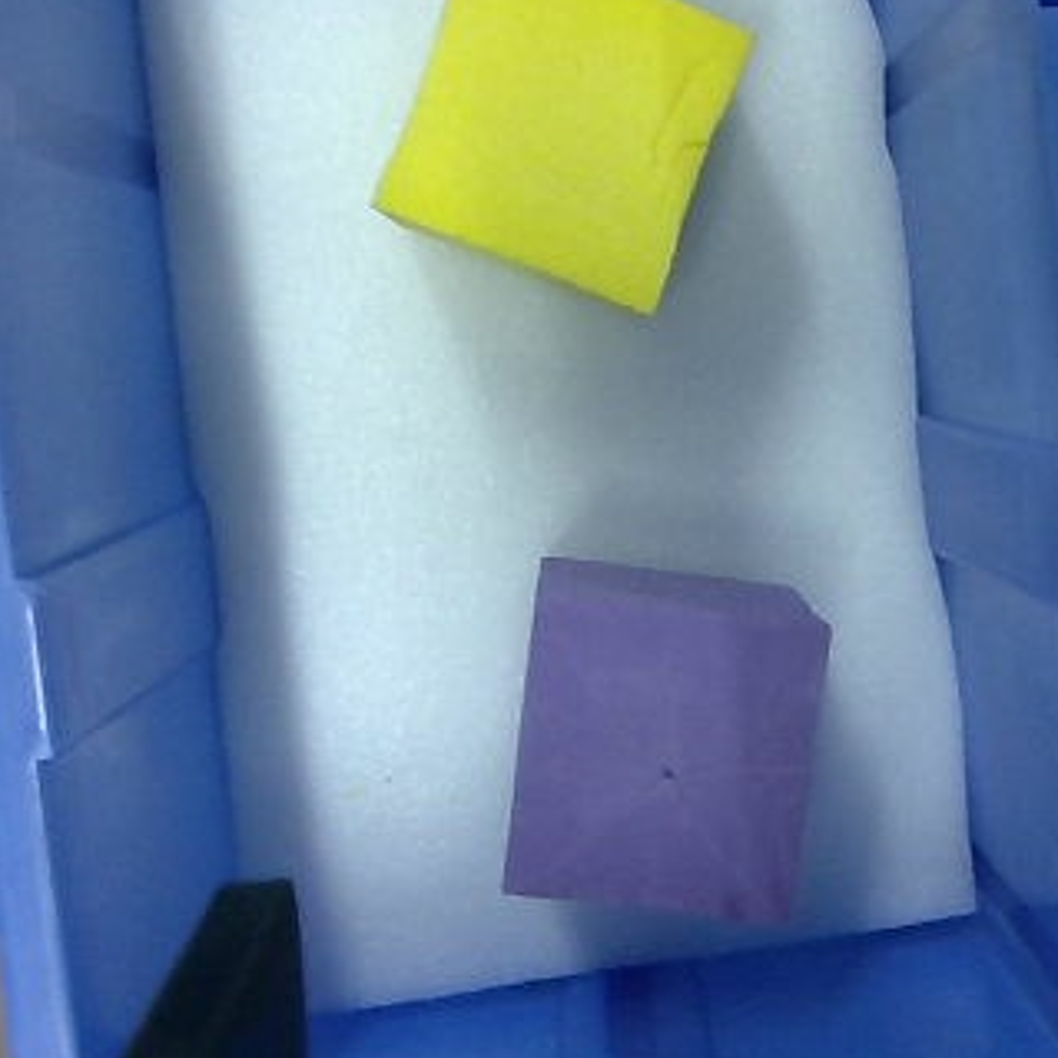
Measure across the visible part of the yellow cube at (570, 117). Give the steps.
True size ≈ 5.6 cm
Edges: (429, 66), (700, 164)
Size in the image = √((700 − 429)² + (164 − 66)²) = 288 px
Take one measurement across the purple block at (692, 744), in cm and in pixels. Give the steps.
True size ≈ 5.7 cm
Edges: (520, 724), (810, 758)
Size in the image = √((810 − 520)² + (758 − 724)²) = 292 px
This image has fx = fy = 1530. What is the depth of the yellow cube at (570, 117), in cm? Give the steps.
Depth = focal length × true size / size in the image = 1530 × 5.6 / 288 = 29.8 cm
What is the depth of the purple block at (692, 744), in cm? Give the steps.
Depth = focal length × true size / size in the image = 1530 × 5.7 / 292 = 29.9 cm
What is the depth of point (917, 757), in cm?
36.1
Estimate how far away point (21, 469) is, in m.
0.260
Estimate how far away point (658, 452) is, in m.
0.361
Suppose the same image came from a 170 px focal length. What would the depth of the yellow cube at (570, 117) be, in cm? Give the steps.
Depth = focal length × true size / size in the image = 170 × 5.6 / 288 = 3.3 cm
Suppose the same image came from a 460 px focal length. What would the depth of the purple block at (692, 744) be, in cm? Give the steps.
Depth = focal length × true size / size in the image = 460 × 5.7 / 292 = 9.0 cm
